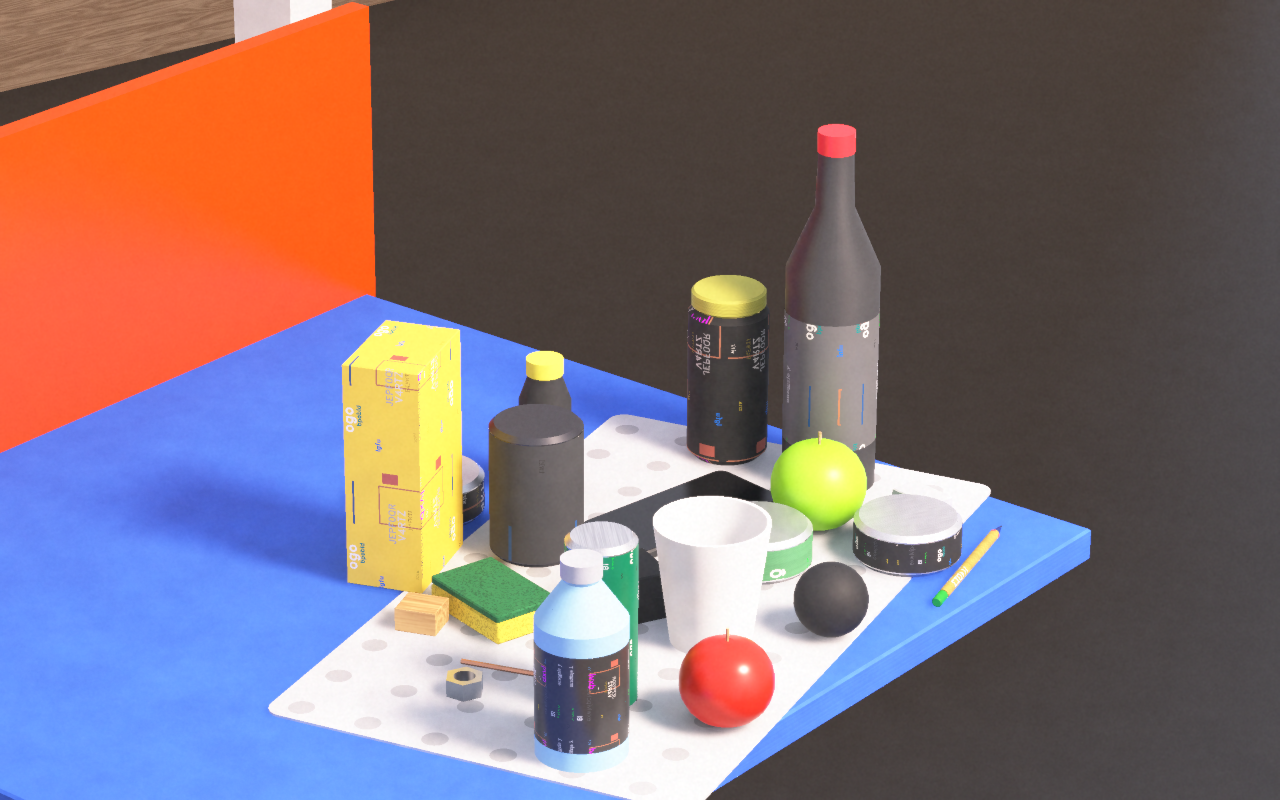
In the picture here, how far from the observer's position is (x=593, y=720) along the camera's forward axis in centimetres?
281.0

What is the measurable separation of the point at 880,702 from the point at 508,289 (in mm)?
1350

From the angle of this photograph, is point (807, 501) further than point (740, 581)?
Yes

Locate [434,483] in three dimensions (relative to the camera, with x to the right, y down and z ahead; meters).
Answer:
(-0.157, 0.064, 3.076)

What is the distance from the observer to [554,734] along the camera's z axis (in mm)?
2820

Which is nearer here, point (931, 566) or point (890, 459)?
point (931, 566)

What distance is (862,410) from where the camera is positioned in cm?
322.2

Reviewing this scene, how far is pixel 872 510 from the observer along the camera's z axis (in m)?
3.141

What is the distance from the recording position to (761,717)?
2.902m

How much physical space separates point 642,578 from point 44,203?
0.628m

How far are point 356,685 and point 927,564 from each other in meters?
0.466

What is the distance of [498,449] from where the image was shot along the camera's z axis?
309.5cm

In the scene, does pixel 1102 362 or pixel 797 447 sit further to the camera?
pixel 1102 362

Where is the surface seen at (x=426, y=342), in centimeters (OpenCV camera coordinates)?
(-16.3, -4.4, 306.3)

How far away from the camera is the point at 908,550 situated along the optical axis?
309.9 cm

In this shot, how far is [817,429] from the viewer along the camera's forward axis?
10.566ft

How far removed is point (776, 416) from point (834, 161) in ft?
7.479
